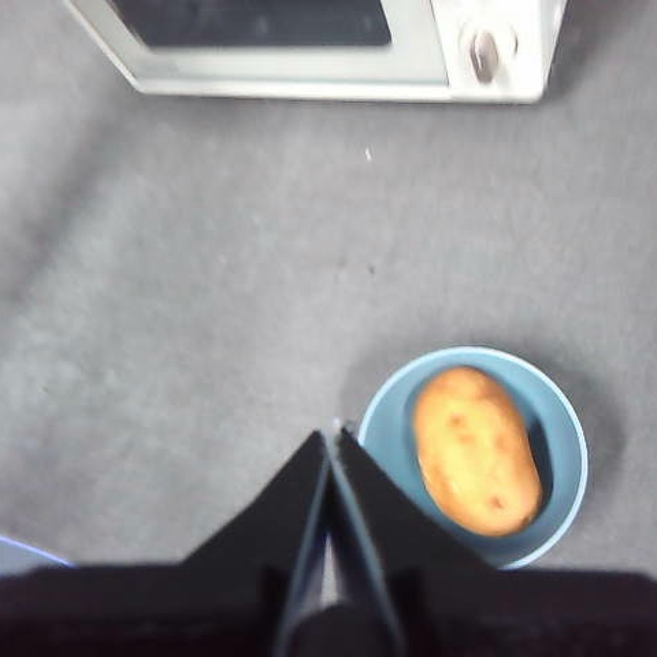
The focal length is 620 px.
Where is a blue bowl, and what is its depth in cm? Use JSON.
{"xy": [568, 453], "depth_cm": 33.1}
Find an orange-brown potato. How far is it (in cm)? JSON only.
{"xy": [475, 449], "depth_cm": 32.7}
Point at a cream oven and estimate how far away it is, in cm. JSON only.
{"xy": [296, 41], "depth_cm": 45.8}
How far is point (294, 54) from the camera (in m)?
0.469
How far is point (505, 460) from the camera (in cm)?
32.5
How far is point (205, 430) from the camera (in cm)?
45.0
